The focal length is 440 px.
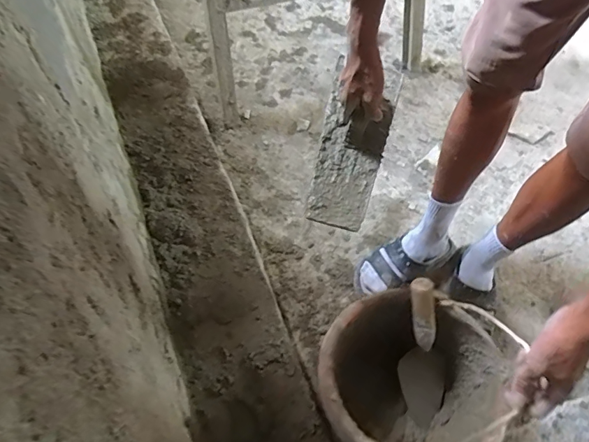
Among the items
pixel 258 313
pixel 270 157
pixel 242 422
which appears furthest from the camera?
pixel 270 157

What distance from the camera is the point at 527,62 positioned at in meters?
0.573

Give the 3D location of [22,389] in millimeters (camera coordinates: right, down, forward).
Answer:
(-162, 102, 286)

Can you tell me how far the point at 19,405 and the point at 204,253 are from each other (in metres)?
0.620

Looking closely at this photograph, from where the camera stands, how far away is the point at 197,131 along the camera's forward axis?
3.429 feet

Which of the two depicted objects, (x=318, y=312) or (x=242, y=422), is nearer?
(x=242, y=422)

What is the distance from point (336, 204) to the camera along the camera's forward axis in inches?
24.99

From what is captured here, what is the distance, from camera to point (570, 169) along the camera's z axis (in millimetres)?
582

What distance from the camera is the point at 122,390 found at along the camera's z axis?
453 millimetres

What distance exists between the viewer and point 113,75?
1.168m

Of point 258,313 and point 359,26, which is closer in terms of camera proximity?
point 359,26

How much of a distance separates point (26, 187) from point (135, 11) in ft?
3.488

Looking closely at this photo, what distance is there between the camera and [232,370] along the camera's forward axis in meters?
0.771

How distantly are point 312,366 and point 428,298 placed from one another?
0.298 m

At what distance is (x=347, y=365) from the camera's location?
0.919 metres

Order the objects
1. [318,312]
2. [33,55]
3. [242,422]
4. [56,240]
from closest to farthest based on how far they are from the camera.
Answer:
1. [56,240]
2. [33,55]
3. [242,422]
4. [318,312]

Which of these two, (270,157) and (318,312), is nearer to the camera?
(318,312)

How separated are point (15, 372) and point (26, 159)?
0.725 feet

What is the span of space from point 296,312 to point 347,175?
38.6 centimetres

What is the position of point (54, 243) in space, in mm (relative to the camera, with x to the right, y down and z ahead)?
(-215, 21, 425)

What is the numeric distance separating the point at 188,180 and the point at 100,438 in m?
0.668

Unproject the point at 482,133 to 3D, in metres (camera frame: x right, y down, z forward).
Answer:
(0.324, -0.150, 0.722)

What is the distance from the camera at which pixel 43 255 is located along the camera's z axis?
39.4 cm
